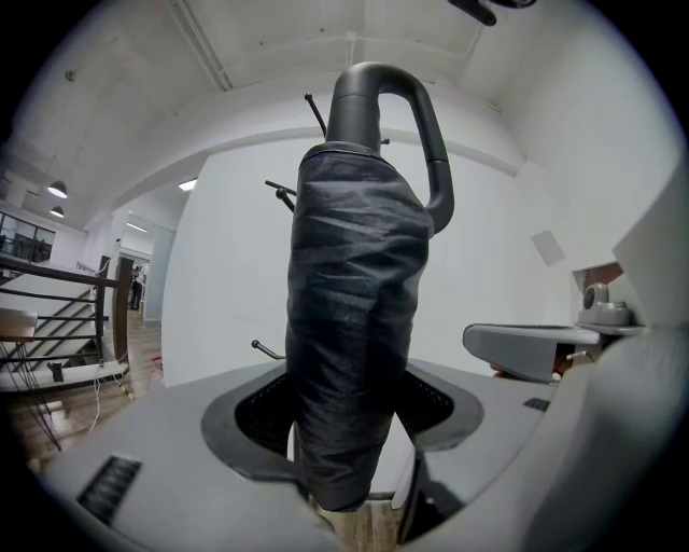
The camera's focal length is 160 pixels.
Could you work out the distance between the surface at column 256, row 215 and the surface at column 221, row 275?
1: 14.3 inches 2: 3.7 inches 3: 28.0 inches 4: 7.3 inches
1
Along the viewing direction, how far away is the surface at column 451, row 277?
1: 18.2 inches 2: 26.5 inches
2
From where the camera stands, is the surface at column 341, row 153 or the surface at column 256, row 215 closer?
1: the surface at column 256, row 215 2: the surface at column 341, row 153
2
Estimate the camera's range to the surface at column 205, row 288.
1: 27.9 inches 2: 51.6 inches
1
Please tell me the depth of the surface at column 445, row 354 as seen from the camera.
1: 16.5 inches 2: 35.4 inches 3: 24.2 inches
3
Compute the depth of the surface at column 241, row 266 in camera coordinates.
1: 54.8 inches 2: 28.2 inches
2
